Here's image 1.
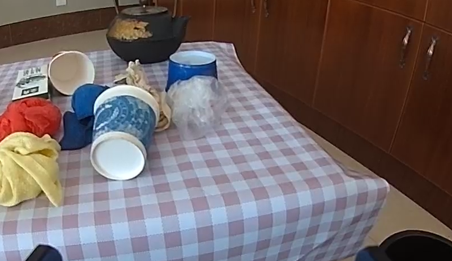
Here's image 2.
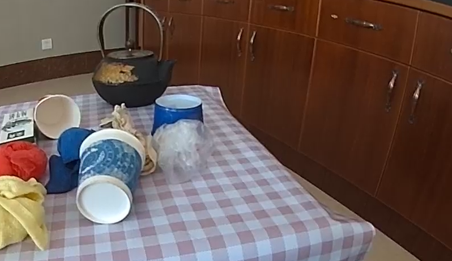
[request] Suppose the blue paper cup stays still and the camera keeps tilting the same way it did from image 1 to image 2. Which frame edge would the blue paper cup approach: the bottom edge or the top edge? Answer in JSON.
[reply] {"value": "the bottom edge"}
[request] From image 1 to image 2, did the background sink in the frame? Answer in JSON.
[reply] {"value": "yes"}
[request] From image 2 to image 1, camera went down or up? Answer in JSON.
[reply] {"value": "down"}
